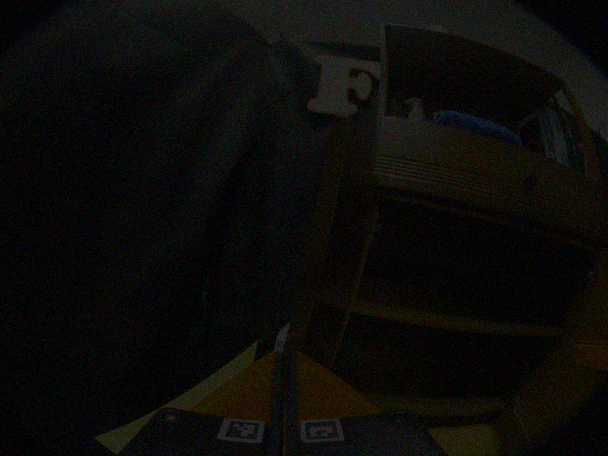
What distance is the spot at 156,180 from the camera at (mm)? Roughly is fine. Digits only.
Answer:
479
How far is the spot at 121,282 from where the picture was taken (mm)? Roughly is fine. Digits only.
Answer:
417
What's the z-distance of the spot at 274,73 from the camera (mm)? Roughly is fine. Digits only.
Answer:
680
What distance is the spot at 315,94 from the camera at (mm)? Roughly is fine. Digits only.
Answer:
680
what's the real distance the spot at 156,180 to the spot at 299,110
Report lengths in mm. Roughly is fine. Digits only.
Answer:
477
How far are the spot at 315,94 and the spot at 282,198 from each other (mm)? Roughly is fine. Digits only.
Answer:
398
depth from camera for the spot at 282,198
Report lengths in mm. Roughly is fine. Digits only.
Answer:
680
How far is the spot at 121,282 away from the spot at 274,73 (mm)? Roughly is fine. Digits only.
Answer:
824
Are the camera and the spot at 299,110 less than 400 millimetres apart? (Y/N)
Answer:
N
